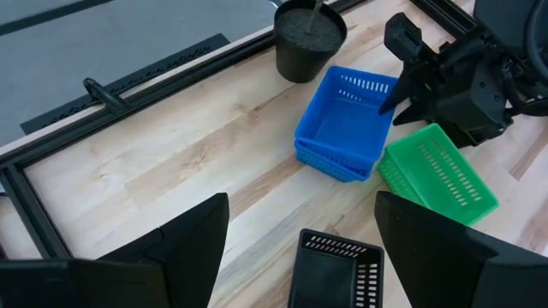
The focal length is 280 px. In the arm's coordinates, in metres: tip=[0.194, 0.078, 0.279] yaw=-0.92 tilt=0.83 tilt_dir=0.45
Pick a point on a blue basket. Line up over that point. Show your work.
Blue basket: pixel (341, 132)
Spot straight below the gripper: (240, 266)
Error right in the picture ≈ 0.156 m
Error up in the picture ≈ 0.212 m
Picture right, in the arm's axes = (cos(yaw), sin(yaw)) = (cos(-0.92), sin(-0.92)) = (0.606, -0.796)
Picture up, in the arm's axes = (-sin(yaw), cos(yaw)) = (0.796, 0.606)
Move = error right × picture right + error up × picture up = 0.156 × (0.606, -0.796) + 0.212 × (0.796, 0.606) = (0.263, 0.004) m
Target = tip + move = (0.194, 0.078) + (0.263, 0.004) = (0.457, 0.082) m
Length of the move = √(0.263² + 0.004²) = 0.263 m
Lined up before the move (within 0.02 m)? 0.263 ≥ 0.02, so no
